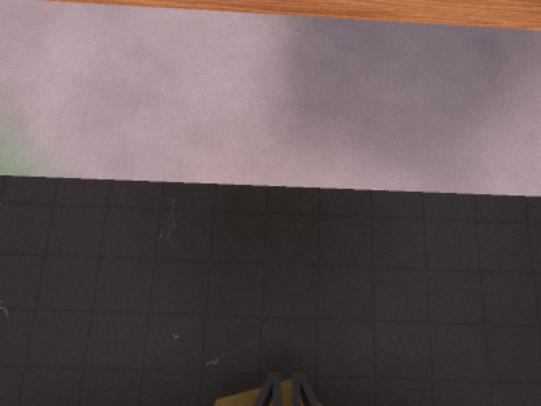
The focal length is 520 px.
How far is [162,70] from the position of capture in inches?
8.12

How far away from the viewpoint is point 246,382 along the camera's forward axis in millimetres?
156

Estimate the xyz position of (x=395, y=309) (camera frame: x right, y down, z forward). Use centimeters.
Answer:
(4.1, 3.5, 16.6)

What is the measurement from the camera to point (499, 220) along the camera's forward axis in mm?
179

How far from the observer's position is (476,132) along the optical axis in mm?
195

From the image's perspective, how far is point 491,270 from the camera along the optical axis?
171 mm

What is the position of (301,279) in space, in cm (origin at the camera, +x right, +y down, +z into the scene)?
(1.0, 2.6, 17.0)

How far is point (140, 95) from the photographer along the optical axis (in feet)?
0.662

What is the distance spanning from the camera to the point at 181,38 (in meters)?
0.212

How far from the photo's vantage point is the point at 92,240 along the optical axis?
0.577 feet

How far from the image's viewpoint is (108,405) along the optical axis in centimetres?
15.4
